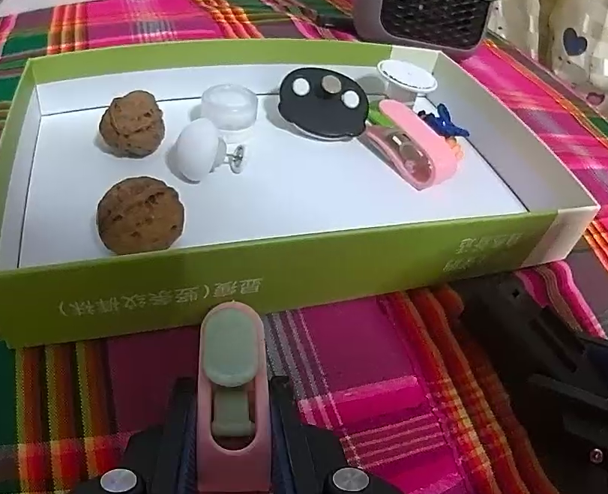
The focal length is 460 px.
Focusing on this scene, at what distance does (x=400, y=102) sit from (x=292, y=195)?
9.1 cm

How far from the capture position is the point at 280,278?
13.5 cm

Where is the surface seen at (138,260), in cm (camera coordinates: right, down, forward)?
(-4.1, 0.3, 11.1)

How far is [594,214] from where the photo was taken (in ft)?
0.593

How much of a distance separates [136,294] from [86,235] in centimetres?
5.5

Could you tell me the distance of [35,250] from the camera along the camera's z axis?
5.81 inches

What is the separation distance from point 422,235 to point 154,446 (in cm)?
9.9

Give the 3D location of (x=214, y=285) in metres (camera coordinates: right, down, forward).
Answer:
(-0.025, 0.011, 0.128)

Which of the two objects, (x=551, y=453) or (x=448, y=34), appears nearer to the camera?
(x=551, y=453)

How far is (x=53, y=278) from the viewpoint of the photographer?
0.344 ft

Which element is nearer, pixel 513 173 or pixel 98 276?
pixel 98 276

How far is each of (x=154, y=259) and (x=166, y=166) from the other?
0.093 metres

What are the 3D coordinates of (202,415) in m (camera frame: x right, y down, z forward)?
(-0.023, 0.039, 0.101)

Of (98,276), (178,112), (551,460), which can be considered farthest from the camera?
(178,112)

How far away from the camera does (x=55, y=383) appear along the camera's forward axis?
4.68 inches

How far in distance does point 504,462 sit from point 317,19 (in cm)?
36.0

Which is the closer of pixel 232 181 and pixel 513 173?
pixel 232 181

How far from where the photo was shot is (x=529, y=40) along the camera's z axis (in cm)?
67.8

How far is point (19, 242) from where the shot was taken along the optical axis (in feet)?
0.476

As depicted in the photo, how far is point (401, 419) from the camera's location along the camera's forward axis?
13.4cm

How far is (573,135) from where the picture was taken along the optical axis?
1.050 feet

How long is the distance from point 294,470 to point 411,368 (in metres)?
0.077

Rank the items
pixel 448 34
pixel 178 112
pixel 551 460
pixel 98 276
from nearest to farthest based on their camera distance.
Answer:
pixel 98 276 → pixel 551 460 → pixel 178 112 → pixel 448 34
